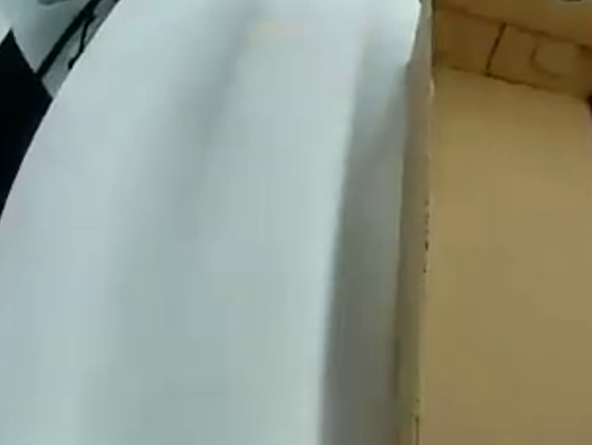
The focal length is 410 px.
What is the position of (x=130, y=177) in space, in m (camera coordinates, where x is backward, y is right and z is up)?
(-0.229, -0.097, 0.030)

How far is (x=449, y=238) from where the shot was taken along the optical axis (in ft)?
0.62

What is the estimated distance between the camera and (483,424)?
145 mm

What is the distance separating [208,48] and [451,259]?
222 millimetres

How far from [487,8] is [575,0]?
2.00 inches

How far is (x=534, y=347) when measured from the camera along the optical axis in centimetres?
15.8

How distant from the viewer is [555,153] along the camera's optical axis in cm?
20.9

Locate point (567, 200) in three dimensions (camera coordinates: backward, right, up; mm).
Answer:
(-194, 147, 18)

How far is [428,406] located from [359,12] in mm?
274

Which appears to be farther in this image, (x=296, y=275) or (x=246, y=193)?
(x=246, y=193)

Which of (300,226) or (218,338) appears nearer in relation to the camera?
(218,338)

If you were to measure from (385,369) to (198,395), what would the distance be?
83 millimetres

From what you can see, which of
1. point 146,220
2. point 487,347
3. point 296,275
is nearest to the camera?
point 487,347

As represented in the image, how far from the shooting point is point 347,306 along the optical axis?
18.0cm

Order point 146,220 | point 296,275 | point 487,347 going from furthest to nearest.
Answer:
point 146,220
point 296,275
point 487,347

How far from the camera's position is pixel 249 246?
0.20m

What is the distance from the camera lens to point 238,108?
24.4 centimetres

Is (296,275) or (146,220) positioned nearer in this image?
(296,275)

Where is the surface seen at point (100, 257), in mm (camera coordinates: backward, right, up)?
(-207, -106, -13)

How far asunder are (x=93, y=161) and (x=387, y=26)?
217 millimetres

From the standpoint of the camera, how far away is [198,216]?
8.28 inches

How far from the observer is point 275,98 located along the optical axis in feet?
0.80

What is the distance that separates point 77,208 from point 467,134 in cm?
22.8
